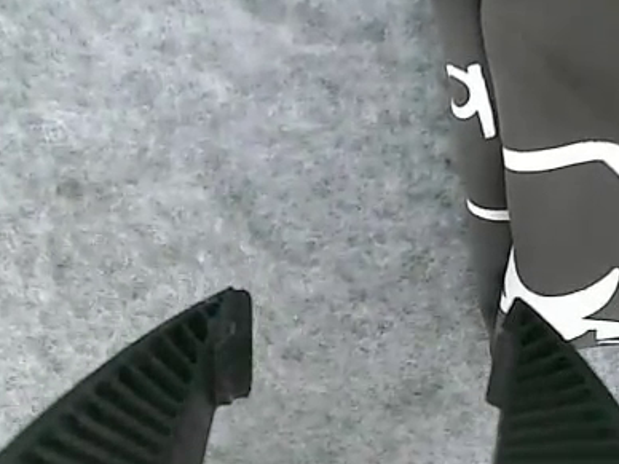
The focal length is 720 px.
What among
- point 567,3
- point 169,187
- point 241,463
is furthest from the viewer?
point 241,463

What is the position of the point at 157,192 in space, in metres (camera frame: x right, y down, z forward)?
(-0.040, -0.011, 0.190)

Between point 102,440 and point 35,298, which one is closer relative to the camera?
point 102,440

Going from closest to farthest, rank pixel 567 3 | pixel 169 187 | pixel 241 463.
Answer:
pixel 567 3 < pixel 169 187 < pixel 241 463

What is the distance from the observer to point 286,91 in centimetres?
17.2

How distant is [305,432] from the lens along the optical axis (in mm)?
242

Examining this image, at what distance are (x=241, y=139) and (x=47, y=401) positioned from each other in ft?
0.40

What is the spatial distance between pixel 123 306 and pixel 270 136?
0.07 m

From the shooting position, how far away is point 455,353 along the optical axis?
0.22 meters

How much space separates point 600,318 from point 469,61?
0.07 metres

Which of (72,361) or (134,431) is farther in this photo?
(72,361)

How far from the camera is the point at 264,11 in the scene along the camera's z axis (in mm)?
160

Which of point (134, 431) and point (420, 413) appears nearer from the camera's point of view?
point (134, 431)

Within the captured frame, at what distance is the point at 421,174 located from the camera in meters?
0.18

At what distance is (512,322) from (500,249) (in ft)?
0.23

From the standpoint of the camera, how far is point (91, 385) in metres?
0.10

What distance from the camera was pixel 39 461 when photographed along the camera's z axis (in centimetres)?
8.9

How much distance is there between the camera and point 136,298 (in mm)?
212

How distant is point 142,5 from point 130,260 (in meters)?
0.07

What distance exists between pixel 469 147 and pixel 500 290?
0.05 metres

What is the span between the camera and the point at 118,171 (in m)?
0.19

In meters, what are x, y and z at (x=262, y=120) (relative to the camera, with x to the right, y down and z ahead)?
(-0.012, -0.027, 0.176)

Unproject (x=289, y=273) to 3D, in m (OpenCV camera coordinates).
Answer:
(-0.006, 0.012, 0.204)
